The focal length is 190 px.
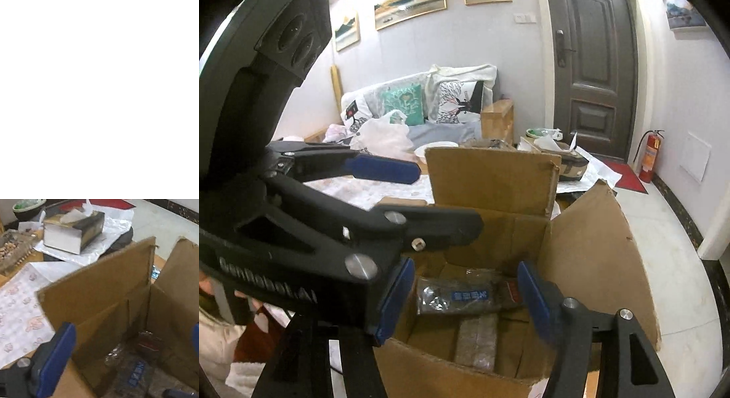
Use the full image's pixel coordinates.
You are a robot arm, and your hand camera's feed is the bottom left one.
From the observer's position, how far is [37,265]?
1.370 ft

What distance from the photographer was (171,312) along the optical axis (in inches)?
9.00

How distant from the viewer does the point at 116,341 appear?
28.4cm

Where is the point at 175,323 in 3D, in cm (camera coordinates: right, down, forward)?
(9.8, 3.6, 23.4)

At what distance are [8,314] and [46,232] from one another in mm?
201

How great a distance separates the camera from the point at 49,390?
0.082 m

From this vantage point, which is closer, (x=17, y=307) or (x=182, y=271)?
(x=182, y=271)

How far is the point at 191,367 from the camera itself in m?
0.252

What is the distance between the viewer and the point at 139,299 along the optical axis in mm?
243

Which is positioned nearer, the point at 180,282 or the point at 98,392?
the point at 180,282

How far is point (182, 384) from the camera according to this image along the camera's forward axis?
234 millimetres

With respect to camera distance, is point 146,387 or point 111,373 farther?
point 111,373

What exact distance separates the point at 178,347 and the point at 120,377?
0.316 feet

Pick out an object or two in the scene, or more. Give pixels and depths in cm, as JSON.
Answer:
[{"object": "blue label", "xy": [132, 382], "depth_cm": 22.8}, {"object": "open cardboard box", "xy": [104, 299], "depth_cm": 20.4}, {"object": "tissue box", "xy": [74, 232], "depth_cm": 38.2}, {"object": "red-labelled pack", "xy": [149, 342], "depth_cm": 28.3}]

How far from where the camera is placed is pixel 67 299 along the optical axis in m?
0.171

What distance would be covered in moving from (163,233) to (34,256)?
1.180m

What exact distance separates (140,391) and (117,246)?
335 mm

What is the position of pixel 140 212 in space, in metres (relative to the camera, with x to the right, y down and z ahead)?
(0.373, -0.815, 1.632)
